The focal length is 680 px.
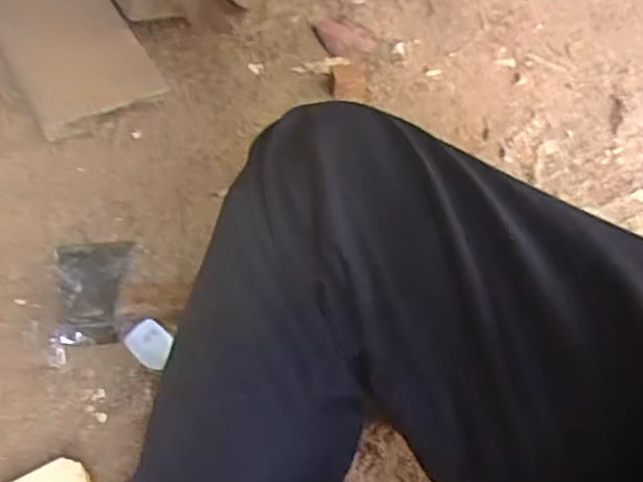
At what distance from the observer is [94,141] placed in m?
0.79

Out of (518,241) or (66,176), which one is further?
(66,176)

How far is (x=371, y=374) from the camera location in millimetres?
371

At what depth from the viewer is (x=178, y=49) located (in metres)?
0.90

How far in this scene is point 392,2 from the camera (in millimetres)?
1090

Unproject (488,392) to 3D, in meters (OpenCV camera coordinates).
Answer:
(0.089, 0.081, 0.363)

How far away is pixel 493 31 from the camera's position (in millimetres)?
1063

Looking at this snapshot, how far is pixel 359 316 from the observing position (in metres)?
0.37

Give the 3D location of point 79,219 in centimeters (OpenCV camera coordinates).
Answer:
(-25.9, -2.3, 73.0)

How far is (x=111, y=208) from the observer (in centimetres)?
73.6

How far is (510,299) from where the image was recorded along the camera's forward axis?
0.36 metres

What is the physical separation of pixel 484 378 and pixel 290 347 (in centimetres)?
10.6

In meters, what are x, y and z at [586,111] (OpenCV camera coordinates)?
(0.364, -0.178, 0.935)

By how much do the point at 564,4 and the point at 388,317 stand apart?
98.3 centimetres

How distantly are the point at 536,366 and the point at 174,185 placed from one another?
0.51m

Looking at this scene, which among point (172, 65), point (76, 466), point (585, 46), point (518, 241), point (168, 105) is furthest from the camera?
point (585, 46)

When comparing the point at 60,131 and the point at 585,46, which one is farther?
the point at 585,46

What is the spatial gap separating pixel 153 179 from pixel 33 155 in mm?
134

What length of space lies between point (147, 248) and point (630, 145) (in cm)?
62.4

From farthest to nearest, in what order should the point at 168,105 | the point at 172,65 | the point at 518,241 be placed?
the point at 172,65 → the point at 168,105 → the point at 518,241

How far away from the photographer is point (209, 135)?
2.697 feet

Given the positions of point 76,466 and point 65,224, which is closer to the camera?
point 76,466

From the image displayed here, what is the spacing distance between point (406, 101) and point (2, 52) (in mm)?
499
